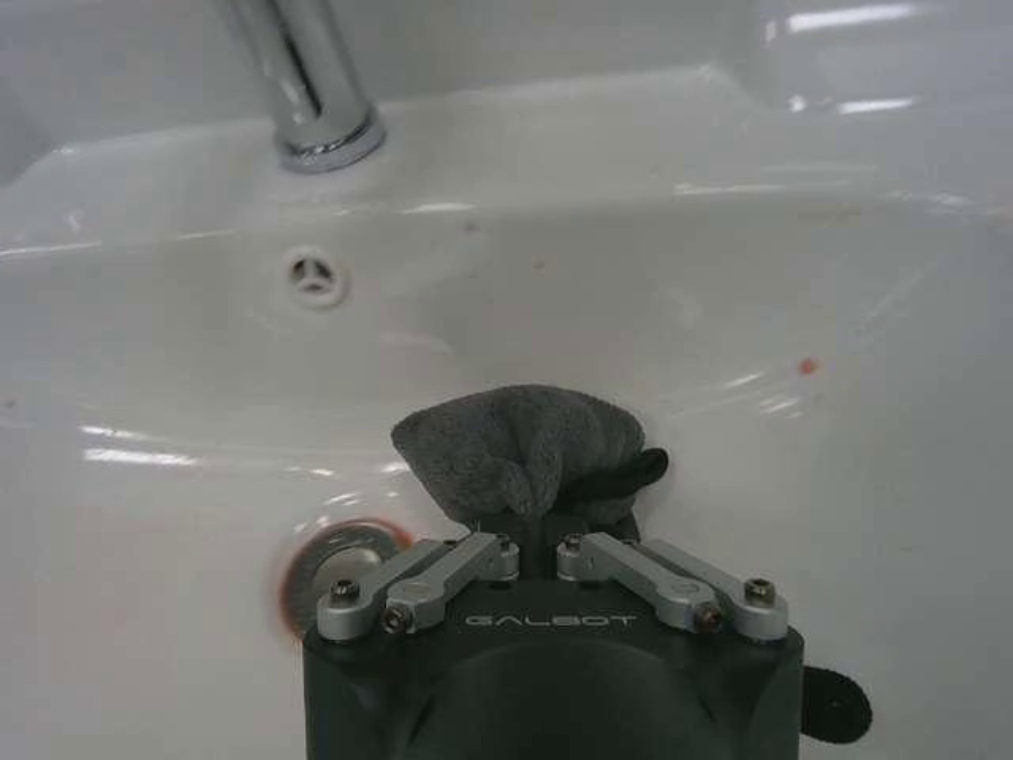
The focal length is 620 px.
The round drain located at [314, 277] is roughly 1.0 inches across.
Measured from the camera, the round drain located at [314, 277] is 10.2 inches away.
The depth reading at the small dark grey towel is 8.4 inches.
